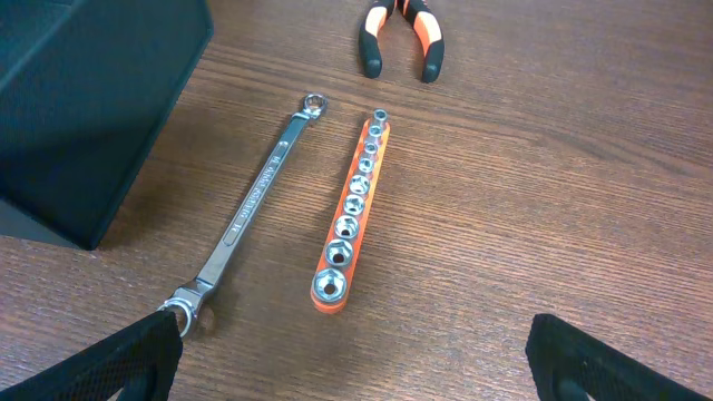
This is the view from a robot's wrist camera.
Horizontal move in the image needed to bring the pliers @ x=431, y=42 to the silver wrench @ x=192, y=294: left.
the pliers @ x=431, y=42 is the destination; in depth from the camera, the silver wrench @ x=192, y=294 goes farther
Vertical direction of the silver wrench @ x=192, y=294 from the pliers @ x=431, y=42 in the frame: down
